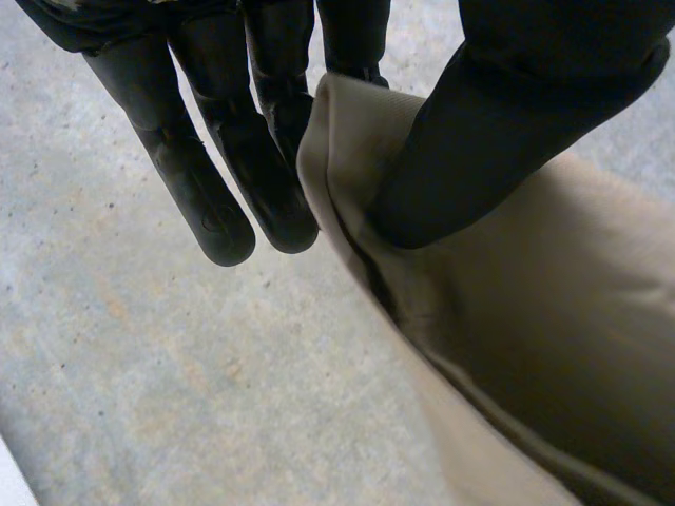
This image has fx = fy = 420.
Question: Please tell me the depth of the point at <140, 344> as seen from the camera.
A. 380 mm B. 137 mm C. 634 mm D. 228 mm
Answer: C

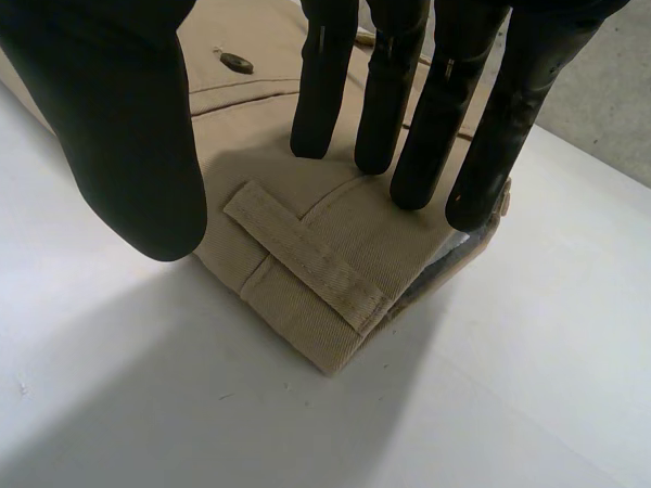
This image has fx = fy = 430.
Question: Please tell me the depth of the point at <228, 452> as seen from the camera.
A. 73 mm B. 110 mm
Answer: B

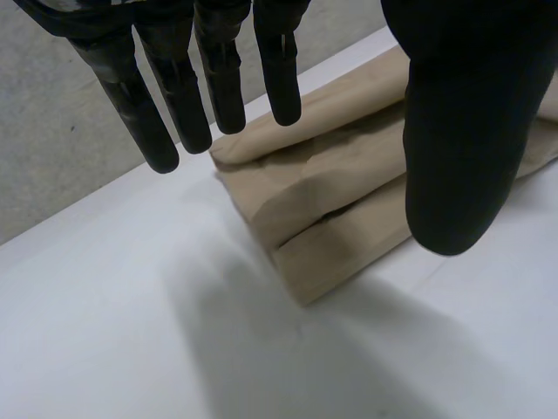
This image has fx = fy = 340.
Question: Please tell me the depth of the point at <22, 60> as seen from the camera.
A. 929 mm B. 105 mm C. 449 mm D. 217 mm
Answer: C

